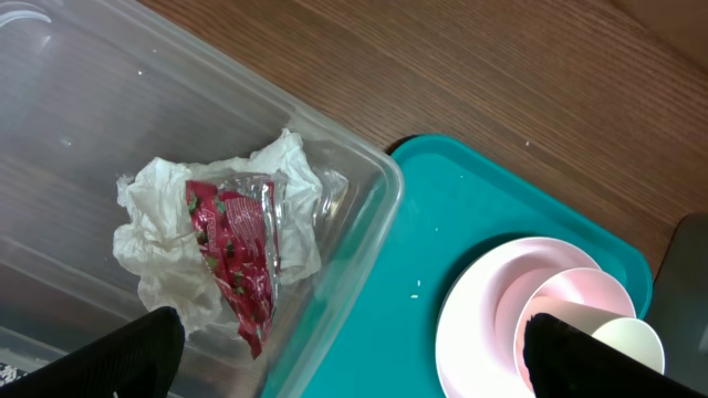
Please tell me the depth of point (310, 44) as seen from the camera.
I'd estimate 30 centimetres.
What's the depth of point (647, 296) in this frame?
35 centimetres from the camera.
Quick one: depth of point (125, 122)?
Estimated at 27 centimetres.
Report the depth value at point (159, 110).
Roughly 28 centimetres.
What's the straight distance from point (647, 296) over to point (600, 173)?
Around 13 centimetres.
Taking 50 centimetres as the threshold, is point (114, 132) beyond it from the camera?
no
